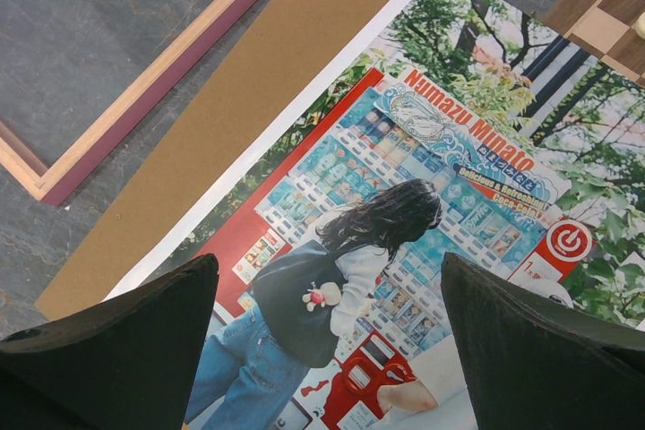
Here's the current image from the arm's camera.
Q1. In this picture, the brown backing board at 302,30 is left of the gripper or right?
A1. My answer: left.

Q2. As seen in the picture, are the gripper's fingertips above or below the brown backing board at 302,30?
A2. In the picture, the gripper's fingertips are below the brown backing board at 302,30.

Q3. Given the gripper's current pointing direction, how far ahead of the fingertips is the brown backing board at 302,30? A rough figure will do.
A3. Approx. 243 mm.

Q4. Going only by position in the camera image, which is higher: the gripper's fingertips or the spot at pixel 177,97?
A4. In the camera image, the spot at pixel 177,97 appears higher than the gripper's fingertips.

